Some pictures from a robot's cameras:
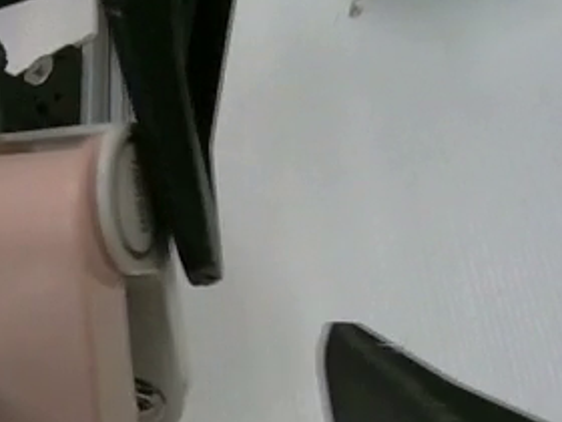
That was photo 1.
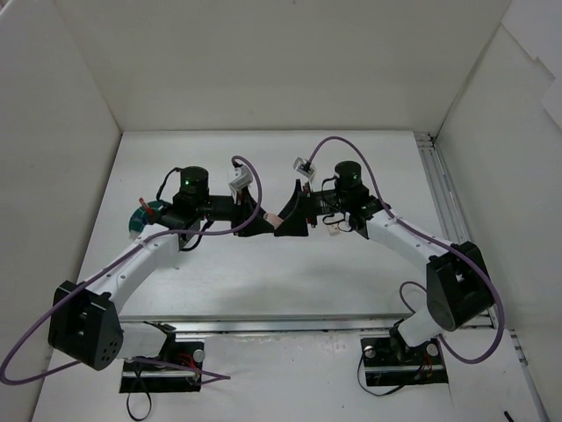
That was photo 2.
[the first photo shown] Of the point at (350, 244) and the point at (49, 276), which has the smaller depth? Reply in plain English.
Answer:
That would be the point at (49, 276).
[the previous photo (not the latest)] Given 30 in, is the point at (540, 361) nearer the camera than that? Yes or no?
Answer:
Yes.
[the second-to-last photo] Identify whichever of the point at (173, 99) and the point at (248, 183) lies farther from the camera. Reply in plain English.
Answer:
My answer is the point at (248, 183).
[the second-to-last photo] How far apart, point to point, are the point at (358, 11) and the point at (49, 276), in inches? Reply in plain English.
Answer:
15.2 in
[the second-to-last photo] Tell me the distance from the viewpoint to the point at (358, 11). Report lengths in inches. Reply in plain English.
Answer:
Somewhere near 18.6 in.
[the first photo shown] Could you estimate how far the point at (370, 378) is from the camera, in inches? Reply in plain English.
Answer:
The depth is 4.8 in.
